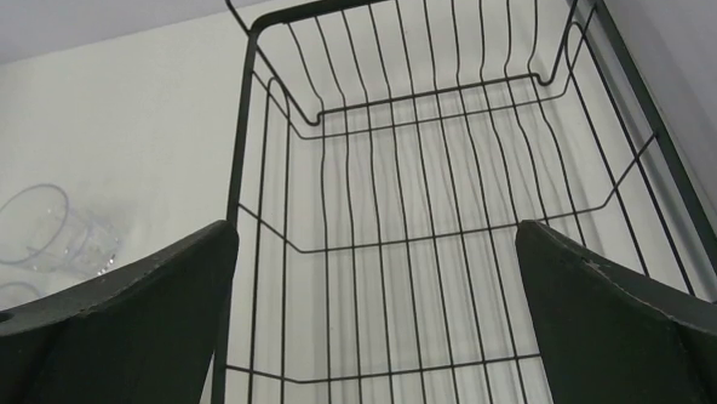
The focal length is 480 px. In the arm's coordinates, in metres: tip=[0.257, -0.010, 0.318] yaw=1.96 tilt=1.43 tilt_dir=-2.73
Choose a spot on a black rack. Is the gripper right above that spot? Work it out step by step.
Black rack: pixel (413, 124)
Spot straight below the gripper: (440, 376)
Offset right in the picture ≈ -0.014 m
Offset up in the picture ≈ 0.262 m
Picture right, in the arm's axes = (cos(yaw), sin(yaw)) = (cos(1.96), sin(1.96)) = (-0.379, 0.925)
Picture up, in the arm's axes = (-sin(yaw), cos(yaw)) = (-0.925, -0.379)
Move = offset right × picture right + offset up × picture up = -0.014 × (-0.379, 0.925) + 0.262 × (-0.925, -0.379) = (-0.237, -0.112) m
New position = tip + move = (0.257, -0.010) + (-0.237, -0.112) = (0.020, -0.122) m
Length of the move = √((-0.237)² + (-0.112)²) = 0.262 m
Lined up (within 0.02 m)? 0.262 ≥ 0.02, so no
